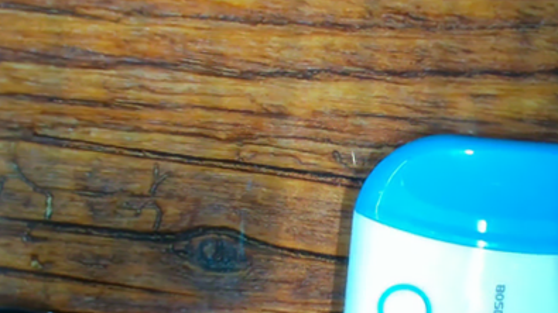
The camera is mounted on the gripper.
Give me the range from the camera to pixel (260, 161). (Unit: inches) Leave out the unit. 13.2
Is pixel (211, 85) more distant from the camera than 8 inches? Yes or no? yes
Checking: how far is pixel (524, 215) from my camera right now (inches)? Leave out the unit. 11.8
Camera distance of pixel (424, 220) (inches)? Leave out the unit. 12.0
